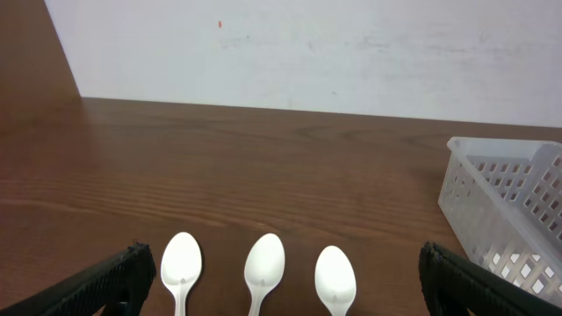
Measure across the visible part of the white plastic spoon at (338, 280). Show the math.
Physical span ≈ 3.7 cm
Opposite edges: (315, 280), (355, 280)
Span in pixels = 355 - 315 = 40 px
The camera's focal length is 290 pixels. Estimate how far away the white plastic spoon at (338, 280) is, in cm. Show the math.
Distance = focal length · physical span / span in pixels = 290 · 3.7 / 40 = 26.8 cm
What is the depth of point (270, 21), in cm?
51.7
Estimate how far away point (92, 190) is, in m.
0.38
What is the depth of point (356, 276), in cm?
27.6
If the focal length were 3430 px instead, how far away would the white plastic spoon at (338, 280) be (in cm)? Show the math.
Distance = focal length · physical span / span in pixels = 3430 · 3.7 / 40 = 317.3 cm
